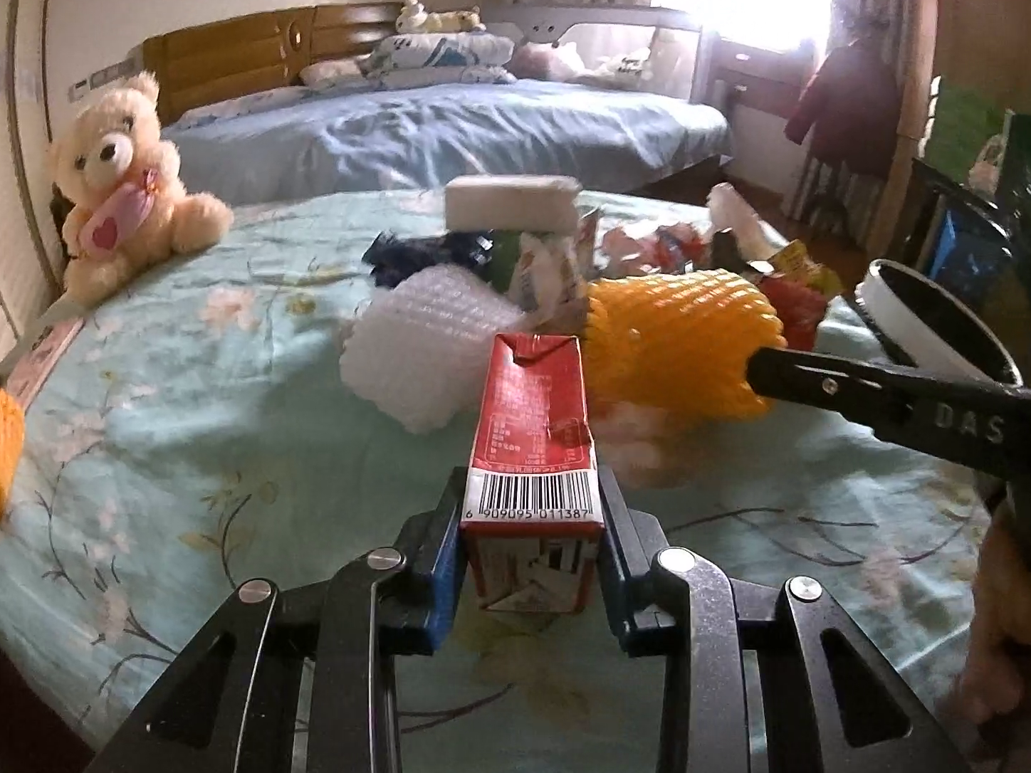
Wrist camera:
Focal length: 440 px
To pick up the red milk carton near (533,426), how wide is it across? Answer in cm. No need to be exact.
3 cm

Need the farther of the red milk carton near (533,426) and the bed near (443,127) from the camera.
The bed

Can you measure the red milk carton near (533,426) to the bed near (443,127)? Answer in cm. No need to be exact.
60 cm

